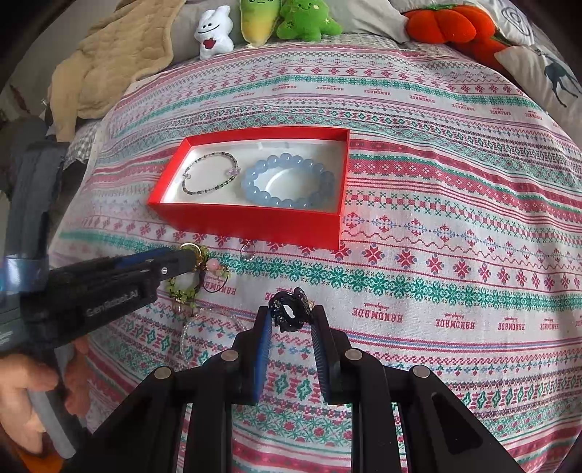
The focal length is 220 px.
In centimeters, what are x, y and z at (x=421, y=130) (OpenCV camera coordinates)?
(16.4, -16.0, 21.7)

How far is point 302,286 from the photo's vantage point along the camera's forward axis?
18.1cm

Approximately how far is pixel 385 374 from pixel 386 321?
0.340ft

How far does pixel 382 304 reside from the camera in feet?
0.539

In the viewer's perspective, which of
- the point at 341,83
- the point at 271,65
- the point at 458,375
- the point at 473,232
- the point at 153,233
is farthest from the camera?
the point at 271,65

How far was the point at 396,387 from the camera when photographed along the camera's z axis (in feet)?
0.204

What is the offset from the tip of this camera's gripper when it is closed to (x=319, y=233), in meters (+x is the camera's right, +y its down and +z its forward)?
(0.020, -0.054, 0.039)

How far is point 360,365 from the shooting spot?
0.069m

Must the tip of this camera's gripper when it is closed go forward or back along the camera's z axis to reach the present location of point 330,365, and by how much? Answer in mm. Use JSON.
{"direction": "back", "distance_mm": 58}

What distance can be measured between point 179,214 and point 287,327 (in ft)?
0.477

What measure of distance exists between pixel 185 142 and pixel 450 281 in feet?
0.990

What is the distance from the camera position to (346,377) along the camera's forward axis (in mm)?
69

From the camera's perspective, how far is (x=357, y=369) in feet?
0.224

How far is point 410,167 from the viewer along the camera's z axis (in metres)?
0.195

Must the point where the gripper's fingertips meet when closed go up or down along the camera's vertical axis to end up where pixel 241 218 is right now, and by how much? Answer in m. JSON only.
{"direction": "up", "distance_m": 0.066}

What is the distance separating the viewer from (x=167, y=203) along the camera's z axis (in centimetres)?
17.3

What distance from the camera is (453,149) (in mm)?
199

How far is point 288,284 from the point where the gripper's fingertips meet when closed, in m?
0.057

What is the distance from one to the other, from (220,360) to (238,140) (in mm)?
207

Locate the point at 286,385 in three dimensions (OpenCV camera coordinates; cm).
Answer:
(-0.4, 9.8, 15.0)

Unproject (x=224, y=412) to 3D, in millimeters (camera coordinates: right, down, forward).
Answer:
(-19, 45, 50)

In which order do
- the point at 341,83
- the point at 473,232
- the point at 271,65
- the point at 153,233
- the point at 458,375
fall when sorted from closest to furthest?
the point at 458,375 < the point at 473,232 < the point at 153,233 < the point at 341,83 < the point at 271,65

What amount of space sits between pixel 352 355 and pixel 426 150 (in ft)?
0.781

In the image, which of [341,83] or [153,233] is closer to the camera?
[153,233]

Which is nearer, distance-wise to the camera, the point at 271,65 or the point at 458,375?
the point at 458,375

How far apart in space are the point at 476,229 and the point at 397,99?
218 mm
